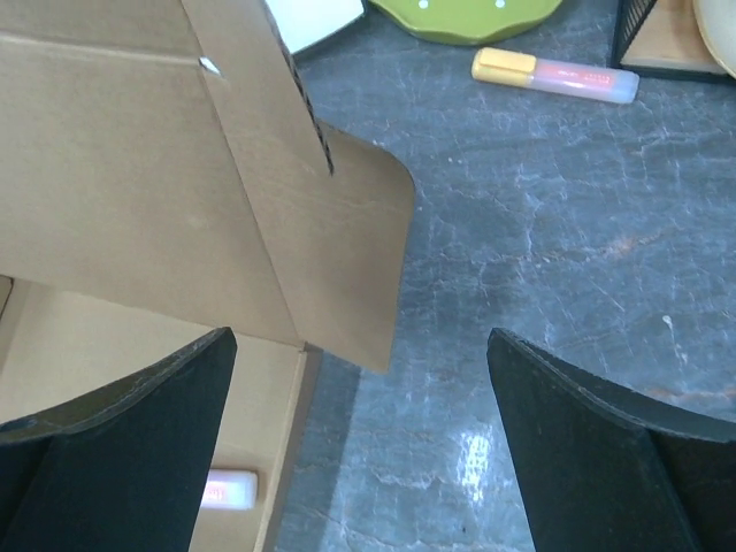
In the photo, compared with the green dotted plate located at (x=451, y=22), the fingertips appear lower.
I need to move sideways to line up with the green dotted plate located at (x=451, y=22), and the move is 7.1 cm right.
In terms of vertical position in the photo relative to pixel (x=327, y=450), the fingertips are further up.
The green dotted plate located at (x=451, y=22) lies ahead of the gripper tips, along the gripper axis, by 29.8 cm.
